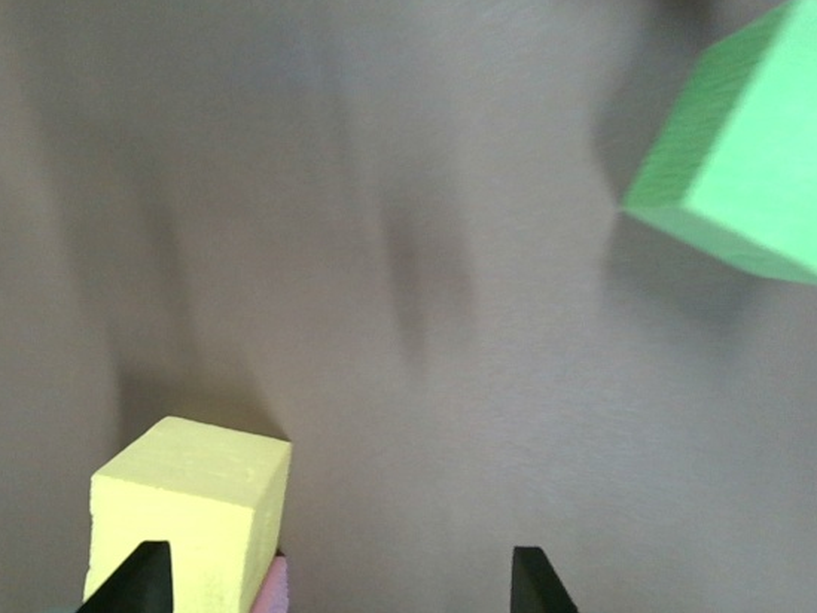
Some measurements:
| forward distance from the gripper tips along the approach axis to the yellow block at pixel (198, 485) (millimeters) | 40 |
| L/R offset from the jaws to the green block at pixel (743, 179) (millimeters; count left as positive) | -111 |
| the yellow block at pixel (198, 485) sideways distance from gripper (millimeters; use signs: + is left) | 54 |
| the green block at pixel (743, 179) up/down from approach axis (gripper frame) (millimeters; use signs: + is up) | 112 |
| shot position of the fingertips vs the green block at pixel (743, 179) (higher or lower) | lower |
